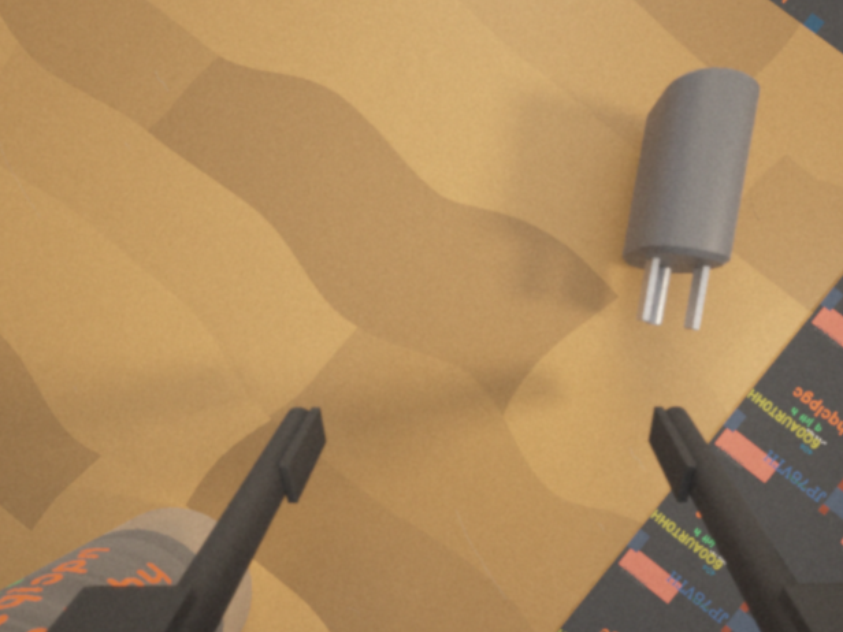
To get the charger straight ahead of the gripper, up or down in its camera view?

up

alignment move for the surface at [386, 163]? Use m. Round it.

0.03 meters left; 0.06 meters up

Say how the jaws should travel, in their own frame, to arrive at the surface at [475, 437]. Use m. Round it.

0.00 meters left; 0.02 meters down; 0.02 meters forward

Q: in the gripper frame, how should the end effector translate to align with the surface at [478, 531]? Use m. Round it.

0.00 meters left; 0.05 meters down

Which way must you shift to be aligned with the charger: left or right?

right

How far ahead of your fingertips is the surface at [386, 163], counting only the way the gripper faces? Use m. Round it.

0.06 meters

